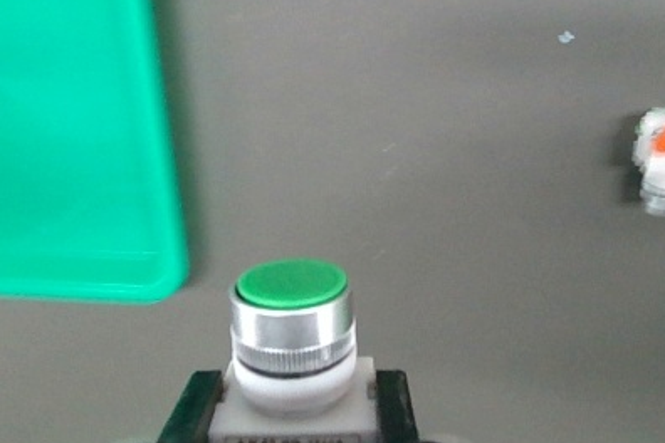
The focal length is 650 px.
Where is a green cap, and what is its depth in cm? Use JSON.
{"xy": [289, 284], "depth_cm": 14.8}
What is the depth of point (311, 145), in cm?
45.3
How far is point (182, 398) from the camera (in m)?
0.15
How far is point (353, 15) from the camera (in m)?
0.41
